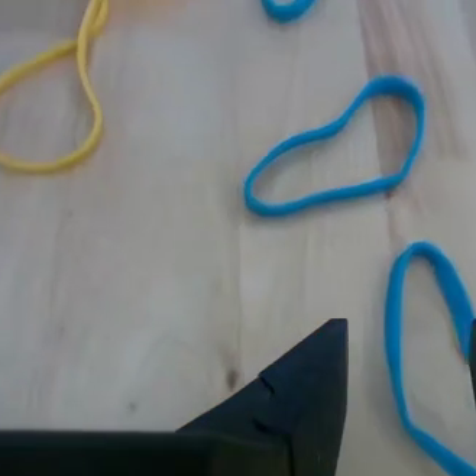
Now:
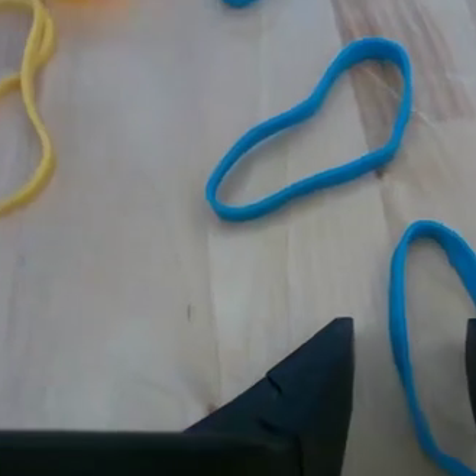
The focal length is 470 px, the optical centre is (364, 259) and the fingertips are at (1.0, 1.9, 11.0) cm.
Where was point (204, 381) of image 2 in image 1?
[228, 353]
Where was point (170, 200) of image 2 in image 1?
[207, 188]
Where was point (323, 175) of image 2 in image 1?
[343, 190]
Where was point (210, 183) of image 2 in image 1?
[248, 179]
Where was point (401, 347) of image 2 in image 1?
[394, 349]
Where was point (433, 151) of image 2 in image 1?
[432, 183]
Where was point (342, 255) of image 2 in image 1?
[351, 260]
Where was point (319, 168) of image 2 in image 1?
[340, 182]
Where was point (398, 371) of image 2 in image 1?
[389, 370]
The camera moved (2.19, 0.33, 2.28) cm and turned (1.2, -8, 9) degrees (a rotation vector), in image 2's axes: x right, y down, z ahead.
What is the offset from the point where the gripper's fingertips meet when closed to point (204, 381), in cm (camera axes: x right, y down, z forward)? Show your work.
Match in image 1: (228, 353)
Lens distortion: small
Corrected for the turn = (228, 353) rotated by (-1.2, 8, -9) degrees = (313, 375)
Disparity in x = 313 - 204 = 109 px
Pixels from centre = 313 - 364 = -51 px
Depth = (focal length * move right - pixels from centre * move ahead) / disparity = (470 * 2.19 - (-51) * 2.28) / 109 = (1029.3 - (-116.28)) / 109 = 1145.58 / 109 = 10.5 cm
Right of the camera = (x - centre x) * depth / focal length = (204 - 364) * 10.5 / 470 = -3.6 cm
Down from the camera = (y - centre y) * depth / focal length = (381 - 259) * 10.5 / 470 = 2.7 cm
From the fingertips = (right, down, depth) - fingertips = (-3.6, 2.7, 10.5) - (1.0, 1.9, 11.0) = (-4.6, 0.8, -0.5) cm
Between the fingers? maybe
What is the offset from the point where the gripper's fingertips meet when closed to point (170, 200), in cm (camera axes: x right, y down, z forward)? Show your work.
Match in image 1: (207, 188)
Lens distortion: small
Corrected for the turn = (207, 188) rotated by (-1.2, 8, -9) degrees = (269, 220)
Disparity in x = 269 - 170 = 99 px
Pixels from centre = 269 - 364 = -95 px
Depth = (focal length * move right - pixels from centre * move ahead) / disparity = (470 * 2.19 - (-95) * 2.28) / 99 = (1029.3 - (-216.6)) / 99 = 1245.9 / 99 = 12.6 cm
Right of the camera = (x - centre x) * depth / focal length = (170 - 364) * 12.6 / 470 = -5.2 cm
Down from the camera = (y - centre y) * depth / focal length = (200 - 259) * 12.6 / 470 = -1.6 cm
From the fingertips = (right, down, depth) - fingertips = (-5.2, -1.6, 12.6) - (1.0, 1.9, 11.0) = (-6.2, -3.5, 1.6) cm
Between the fingers? no
